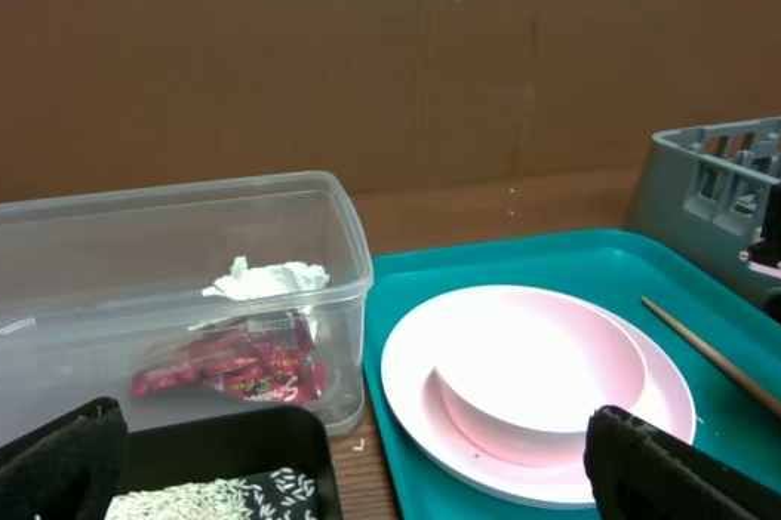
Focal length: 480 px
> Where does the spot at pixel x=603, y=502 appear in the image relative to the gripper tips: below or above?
Below
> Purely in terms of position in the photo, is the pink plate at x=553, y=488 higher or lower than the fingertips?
Lower
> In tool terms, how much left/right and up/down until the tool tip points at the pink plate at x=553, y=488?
4.0 inches right, 5.7 inches down
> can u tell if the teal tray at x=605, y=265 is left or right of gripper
Right
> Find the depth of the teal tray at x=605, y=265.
17.7 inches
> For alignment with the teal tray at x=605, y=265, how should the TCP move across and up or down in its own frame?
9.1 inches right, 5.3 inches down
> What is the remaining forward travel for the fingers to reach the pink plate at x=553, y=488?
3.9 inches
